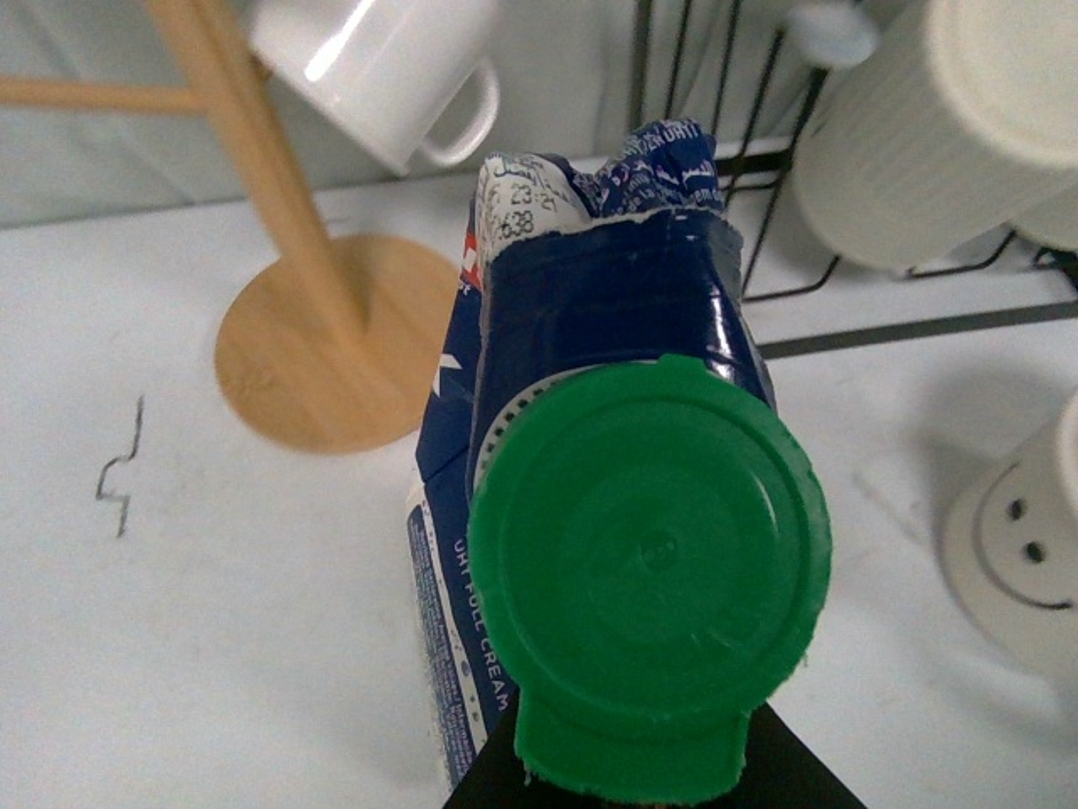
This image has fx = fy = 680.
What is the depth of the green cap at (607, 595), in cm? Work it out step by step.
Physical size ≈ 3.0 cm
Opposite edges: (487, 626), (829, 539)
Size in the image = √((829 − 487)² + (626 − 539)²) = 353 px
Distance = focal length × physical size ÷ size in the image = 680 × 3.0 ÷ 353 = 5.8 cm
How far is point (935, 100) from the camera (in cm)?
18.5
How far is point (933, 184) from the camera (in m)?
0.207
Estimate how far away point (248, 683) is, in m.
0.255
